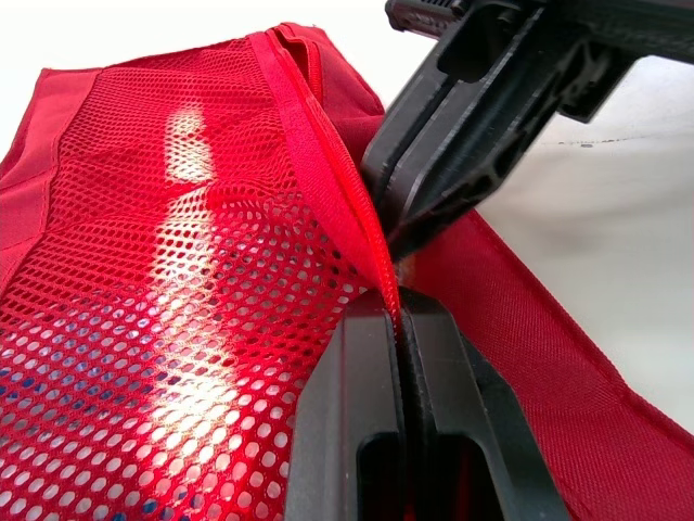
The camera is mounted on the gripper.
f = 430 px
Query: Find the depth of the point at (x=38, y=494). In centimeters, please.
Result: About 9.2 centimeters.
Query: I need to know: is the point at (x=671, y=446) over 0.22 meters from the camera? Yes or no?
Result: no
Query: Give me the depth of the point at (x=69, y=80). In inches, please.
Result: It's 9.2 inches away.
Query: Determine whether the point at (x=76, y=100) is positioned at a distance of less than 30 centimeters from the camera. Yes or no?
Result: yes
